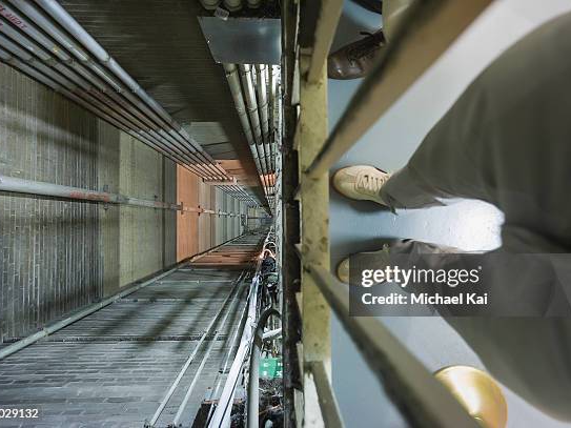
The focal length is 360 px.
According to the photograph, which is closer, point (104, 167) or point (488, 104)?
point (488, 104)

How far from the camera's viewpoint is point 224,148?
28.7 ft

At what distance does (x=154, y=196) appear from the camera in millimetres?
8497

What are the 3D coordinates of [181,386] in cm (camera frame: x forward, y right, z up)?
(340, -98, -162)

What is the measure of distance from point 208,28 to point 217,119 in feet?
11.6

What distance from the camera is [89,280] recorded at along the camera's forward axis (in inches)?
225

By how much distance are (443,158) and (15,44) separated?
4.46 meters

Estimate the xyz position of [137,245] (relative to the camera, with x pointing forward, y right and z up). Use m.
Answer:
(7.57, -3.10, -0.66)

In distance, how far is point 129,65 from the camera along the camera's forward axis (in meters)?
4.63

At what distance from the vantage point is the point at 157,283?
7.57 m

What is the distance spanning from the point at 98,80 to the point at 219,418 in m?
4.20

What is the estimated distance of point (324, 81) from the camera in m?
1.13

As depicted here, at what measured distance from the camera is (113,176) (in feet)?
21.3

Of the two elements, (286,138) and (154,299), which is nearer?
(286,138)

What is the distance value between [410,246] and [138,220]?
7010mm

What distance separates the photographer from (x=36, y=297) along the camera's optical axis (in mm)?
4461

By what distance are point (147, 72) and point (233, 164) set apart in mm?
5939

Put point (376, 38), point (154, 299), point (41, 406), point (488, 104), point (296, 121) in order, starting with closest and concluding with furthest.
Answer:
point (488, 104), point (296, 121), point (376, 38), point (41, 406), point (154, 299)

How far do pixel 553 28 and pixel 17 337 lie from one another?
17.2ft

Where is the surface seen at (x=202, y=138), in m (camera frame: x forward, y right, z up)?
(7.87, -1.81, 1.65)

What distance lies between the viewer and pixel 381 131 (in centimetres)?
223

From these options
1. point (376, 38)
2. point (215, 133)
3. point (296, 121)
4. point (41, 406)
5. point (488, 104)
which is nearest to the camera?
point (488, 104)

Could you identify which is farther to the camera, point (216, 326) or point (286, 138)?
point (216, 326)
